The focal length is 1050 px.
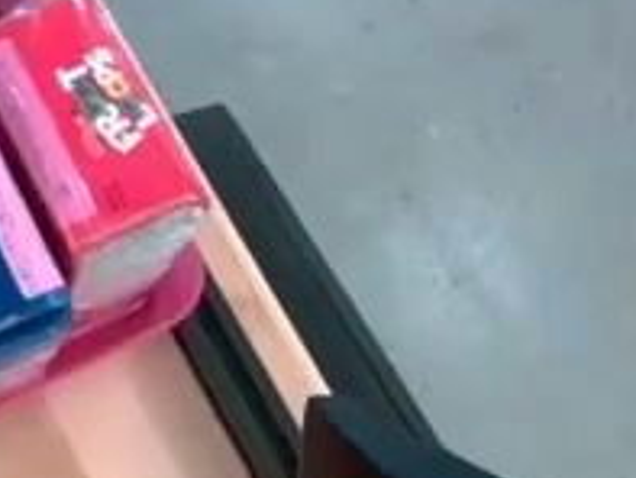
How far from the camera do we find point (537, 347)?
133.1 cm

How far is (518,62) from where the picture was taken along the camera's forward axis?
1452 mm

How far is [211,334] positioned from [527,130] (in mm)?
1098

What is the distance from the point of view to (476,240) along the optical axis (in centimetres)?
135.2

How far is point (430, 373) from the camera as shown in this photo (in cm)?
128.0

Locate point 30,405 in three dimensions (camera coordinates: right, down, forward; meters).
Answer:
(-0.103, 0.060, 0.367)

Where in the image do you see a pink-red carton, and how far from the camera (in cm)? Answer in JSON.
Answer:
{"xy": [88, 143], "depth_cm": 26.7}

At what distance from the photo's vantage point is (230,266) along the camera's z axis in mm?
390

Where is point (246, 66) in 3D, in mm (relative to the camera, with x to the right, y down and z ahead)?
(-93, -214, 1330)

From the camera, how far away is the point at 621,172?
56.85 inches

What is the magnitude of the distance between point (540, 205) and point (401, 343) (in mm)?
264

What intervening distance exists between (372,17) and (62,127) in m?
1.176

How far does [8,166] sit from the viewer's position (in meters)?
0.275

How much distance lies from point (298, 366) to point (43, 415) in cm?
9.3

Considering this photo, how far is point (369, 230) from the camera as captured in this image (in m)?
1.313
